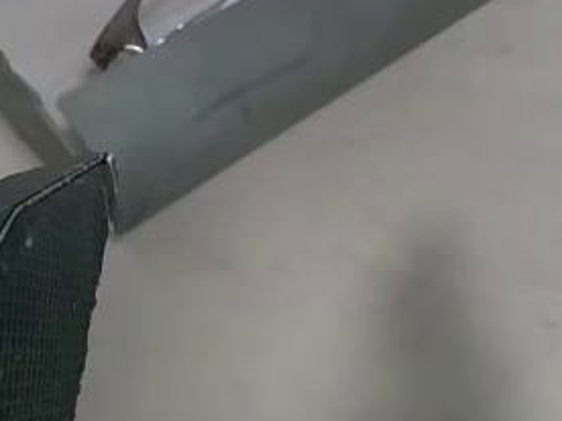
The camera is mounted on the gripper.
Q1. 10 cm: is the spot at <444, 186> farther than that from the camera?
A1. yes

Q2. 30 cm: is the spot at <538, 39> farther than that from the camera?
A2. no

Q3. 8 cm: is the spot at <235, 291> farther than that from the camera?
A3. yes

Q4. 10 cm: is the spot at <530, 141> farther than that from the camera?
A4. yes

